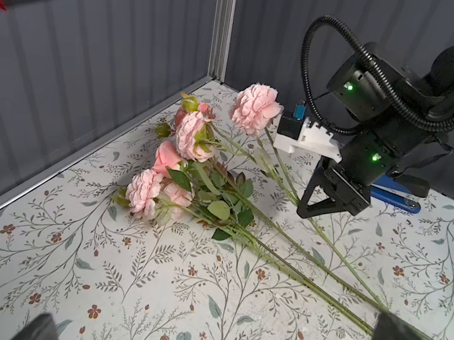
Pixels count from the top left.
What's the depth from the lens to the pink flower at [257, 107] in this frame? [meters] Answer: The pink flower at [257, 107] sits about 0.453 meters away.
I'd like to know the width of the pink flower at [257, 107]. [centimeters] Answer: Just about 7.2 centimeters.
